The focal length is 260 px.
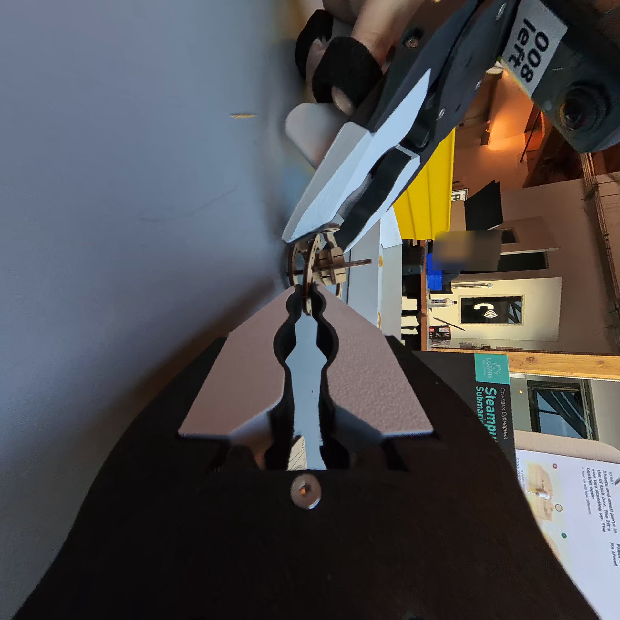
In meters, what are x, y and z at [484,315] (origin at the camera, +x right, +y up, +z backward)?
(2.727, -0.078, -4.064)

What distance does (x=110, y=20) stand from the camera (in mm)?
78

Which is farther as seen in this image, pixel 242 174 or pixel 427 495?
pixel 242 174

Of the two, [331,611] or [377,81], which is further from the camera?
[377,81]

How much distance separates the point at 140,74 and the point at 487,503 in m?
0.151

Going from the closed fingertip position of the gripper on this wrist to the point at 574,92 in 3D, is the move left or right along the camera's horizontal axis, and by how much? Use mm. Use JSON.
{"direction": "right", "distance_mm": 129}

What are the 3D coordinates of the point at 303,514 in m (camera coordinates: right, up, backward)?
(-0.001, -0.037, -0.047)

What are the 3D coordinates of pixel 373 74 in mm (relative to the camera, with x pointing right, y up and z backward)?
(31, 114, -126)

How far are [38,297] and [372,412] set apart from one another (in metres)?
0.088

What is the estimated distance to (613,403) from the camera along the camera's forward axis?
114.41 inches

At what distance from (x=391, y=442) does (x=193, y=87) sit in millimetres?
145

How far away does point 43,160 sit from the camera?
0.064 metres

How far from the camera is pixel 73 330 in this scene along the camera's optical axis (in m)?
0.069

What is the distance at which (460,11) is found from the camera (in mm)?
109

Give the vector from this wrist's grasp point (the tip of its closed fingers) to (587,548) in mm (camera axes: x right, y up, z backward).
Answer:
(384, -342, -205)

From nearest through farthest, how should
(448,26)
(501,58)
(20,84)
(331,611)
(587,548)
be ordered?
(331,611) → (20,84) → (448,26) → (501,58) → (587,548)

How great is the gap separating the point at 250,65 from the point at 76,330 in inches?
6.07

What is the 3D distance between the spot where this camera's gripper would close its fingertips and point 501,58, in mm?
179

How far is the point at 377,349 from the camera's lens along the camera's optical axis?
0.090 metres

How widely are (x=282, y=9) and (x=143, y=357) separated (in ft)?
0.743

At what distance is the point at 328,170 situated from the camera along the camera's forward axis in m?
0.128

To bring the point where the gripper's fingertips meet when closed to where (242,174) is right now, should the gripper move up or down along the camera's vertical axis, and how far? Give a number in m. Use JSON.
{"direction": "up", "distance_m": 0.055}

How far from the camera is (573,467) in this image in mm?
387

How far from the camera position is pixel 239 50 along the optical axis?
129 mm

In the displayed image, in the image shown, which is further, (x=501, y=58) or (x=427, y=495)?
(x=501, y=58)

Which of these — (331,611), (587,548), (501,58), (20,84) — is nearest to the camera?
(331,611)

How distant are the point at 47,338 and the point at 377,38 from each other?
0.188 m
